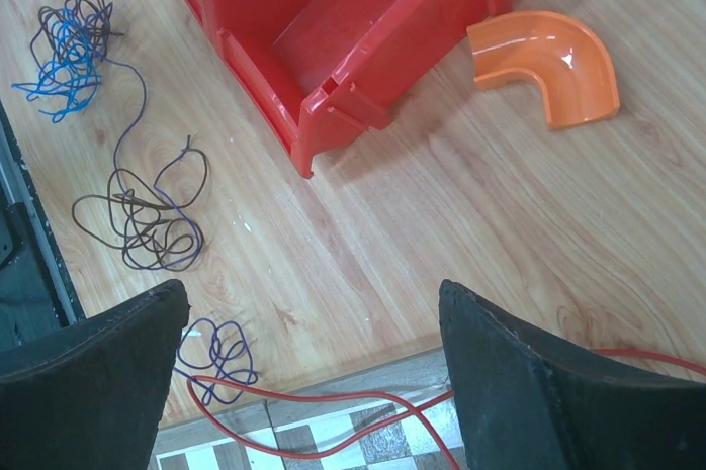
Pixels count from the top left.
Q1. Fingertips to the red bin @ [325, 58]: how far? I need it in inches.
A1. 8.1

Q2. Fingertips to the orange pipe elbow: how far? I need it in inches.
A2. 7.2

